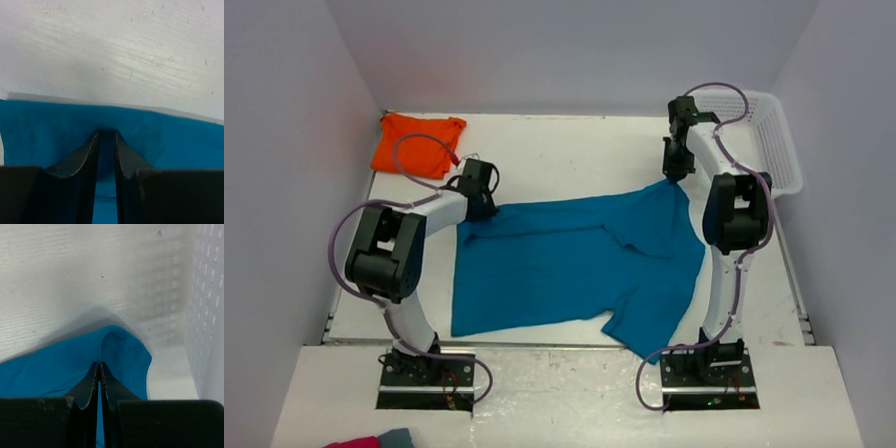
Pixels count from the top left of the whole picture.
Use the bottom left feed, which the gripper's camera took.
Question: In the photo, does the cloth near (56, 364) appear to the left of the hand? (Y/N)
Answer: Y

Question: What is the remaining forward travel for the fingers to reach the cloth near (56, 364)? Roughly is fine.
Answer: About 2 centimeters along the axis.

